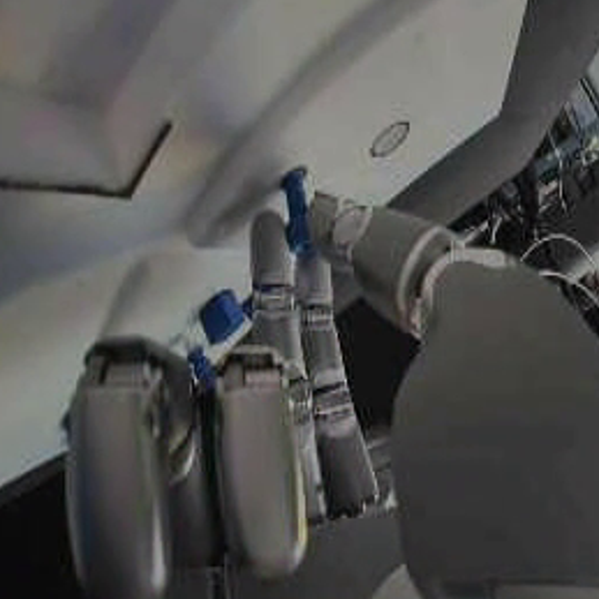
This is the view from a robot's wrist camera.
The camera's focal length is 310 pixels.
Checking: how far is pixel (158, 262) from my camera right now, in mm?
Roughly 125 millimetres.
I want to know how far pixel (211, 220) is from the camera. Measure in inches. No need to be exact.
It's roughly 5 inches from the lens.
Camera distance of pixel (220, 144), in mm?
The camera is 95 millimetres from pixel (220, 144).
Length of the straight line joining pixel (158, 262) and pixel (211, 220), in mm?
Approximately 27 millimetres.
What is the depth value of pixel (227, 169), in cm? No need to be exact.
10 centimetres, roughly.
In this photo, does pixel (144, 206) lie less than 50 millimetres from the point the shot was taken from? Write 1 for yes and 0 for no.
0
